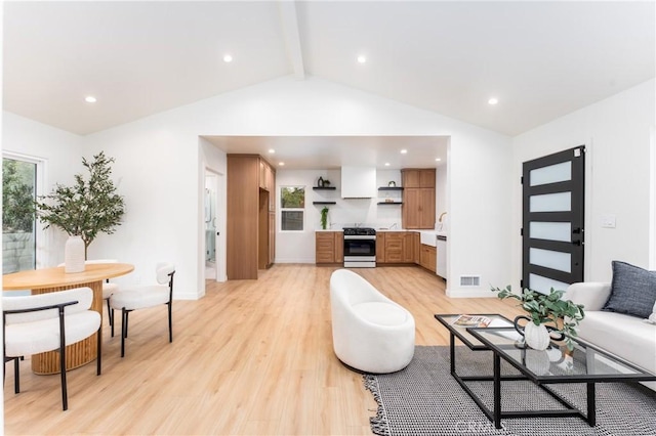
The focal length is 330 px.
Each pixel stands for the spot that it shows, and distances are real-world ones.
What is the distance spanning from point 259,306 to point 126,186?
2.61 metres

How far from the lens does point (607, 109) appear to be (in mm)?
3311

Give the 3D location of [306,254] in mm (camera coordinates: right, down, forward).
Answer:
(-507, 879, 7906)

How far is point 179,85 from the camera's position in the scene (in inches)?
163

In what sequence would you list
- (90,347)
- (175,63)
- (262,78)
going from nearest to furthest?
(90,347) < (175,63) < (262,78)

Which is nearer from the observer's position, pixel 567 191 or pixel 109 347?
pixel 109 347

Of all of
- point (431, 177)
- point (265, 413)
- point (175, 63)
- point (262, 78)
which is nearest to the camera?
point (265, 413)

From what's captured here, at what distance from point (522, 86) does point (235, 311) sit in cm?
421

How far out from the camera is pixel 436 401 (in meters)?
2.18

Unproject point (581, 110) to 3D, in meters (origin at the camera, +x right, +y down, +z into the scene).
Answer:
(2.81, -1.20, 3.63)

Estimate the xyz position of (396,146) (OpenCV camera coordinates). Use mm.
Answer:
(1120, -1170, 5379)

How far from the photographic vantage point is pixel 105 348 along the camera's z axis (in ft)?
9.89

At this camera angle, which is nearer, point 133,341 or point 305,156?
point 133,341

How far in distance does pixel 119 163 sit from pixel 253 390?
400 cm

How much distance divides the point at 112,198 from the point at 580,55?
5.59 metres

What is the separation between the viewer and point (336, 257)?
24.6ft

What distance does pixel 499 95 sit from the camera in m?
3.87

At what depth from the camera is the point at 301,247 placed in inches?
311

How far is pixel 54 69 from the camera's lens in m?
3.34

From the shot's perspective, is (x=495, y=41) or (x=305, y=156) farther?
(x=305, y=156)

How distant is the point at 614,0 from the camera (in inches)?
94.3

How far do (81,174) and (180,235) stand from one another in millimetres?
1751

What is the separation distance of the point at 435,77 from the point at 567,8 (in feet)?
4.72
